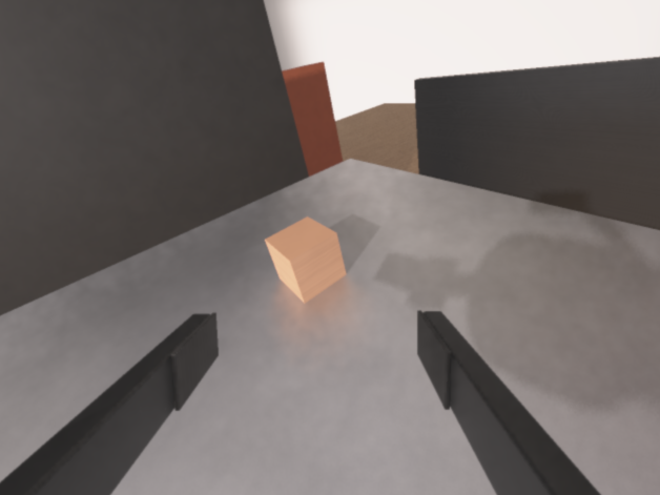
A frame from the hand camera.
[request] Check whether the end effector's approach axis comes within 4 cm of the cube.
[reply] yes
[request] What's the z-distance of the cube from the camera? I need it in cm.
[reply] Around 27 cm.
[request] Is the target, the surface at (x=159, y=282), left or right of where the fingers are?
[reply] Easy: left.
[request] Lateral offset direction of the surface at (x=347, y=493) relative to the TCP: left or right?
[reply] Easy: right.
[request] Is the surface at (x=435, y=273) less than 10 cm away from the gripper tips or not?
[reply] no
[request] how far forward along the gripper's pointing direction is the surface at (x=159, y=282) relative to the finger tips
I need it in cm.
[reply] The surface at (x=159, y=282) is 23 cm ahead.
